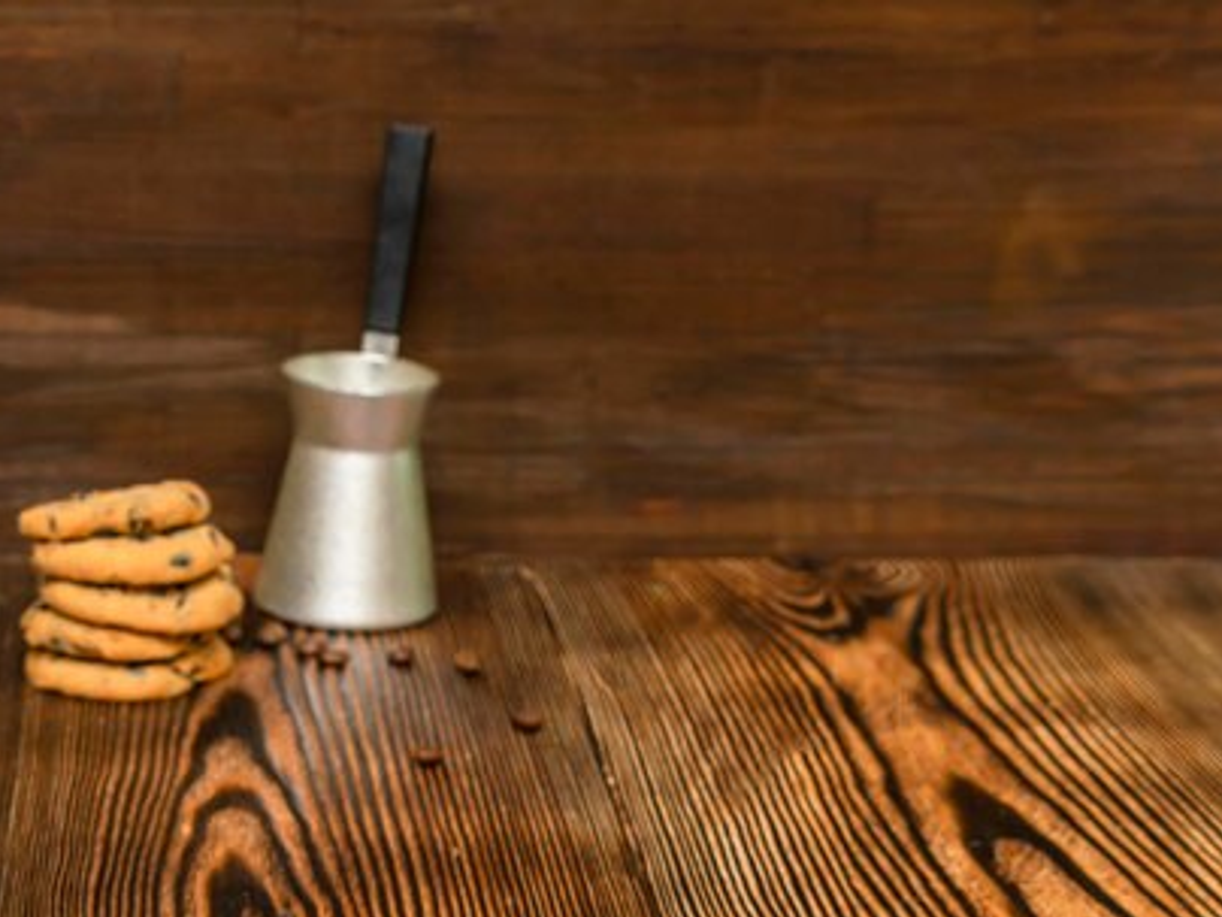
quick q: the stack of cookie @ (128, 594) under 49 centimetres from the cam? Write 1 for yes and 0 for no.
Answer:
0
